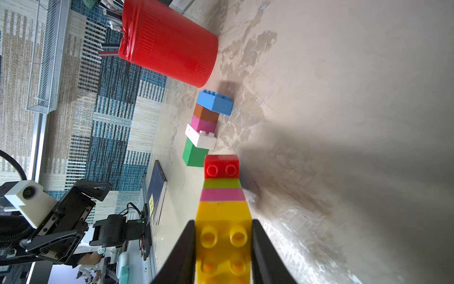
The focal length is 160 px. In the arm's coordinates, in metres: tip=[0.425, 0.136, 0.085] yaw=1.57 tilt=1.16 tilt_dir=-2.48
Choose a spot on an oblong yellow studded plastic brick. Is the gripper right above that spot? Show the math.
Oblong yellow studded plastic brick: pixel (223, 235)
Going straight down, the gripper lands at: (294, 224)
Offset right in the picture ~ 0.011 m (as if seen from straight overhead; perspective puts the point's pixel left of the landing spot)
Offset up in the picture ~ 0.000 m
Picture right, in the arm's axes = (cos(yaw), sin(yaw)) = (cos(1.57), sin(1.57)) = (0.001, 1.000)
Picture up, in the arm's axes = (-sin(yaw), cos(yaw)) = (-1.000, 0.001)
Move = offset right * picture right + offset up * picture up = 0.011 * (0.001, 1.000) + 0.000 * (-1.000, 0.001) = (0.000, 0.011) m
Target = tip + move = (0.425, 0.136) + (0.000, 0.011) = (0.425, 0.147) m
Distance to move = sqrt(0.000**2 + 0.011**2) = 0.011 m
Lined up (within 0.02 m)? 0.011 < 0.02, so yes
